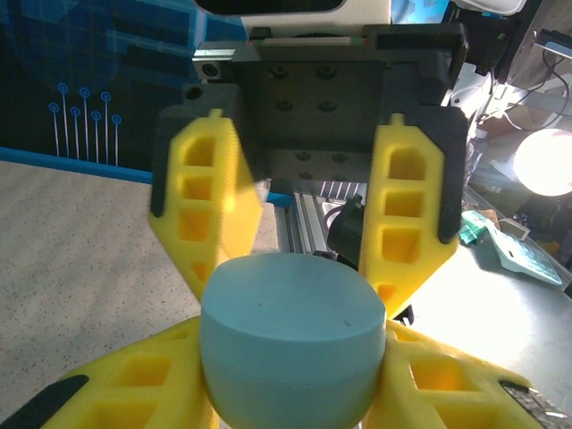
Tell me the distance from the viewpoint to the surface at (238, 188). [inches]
4.9

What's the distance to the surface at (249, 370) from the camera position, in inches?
2.3

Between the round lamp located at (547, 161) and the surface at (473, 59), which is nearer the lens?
surface at (473, 59)

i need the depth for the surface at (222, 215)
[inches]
4.3

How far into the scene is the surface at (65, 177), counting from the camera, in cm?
60.7

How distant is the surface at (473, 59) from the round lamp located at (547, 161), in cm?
43.9

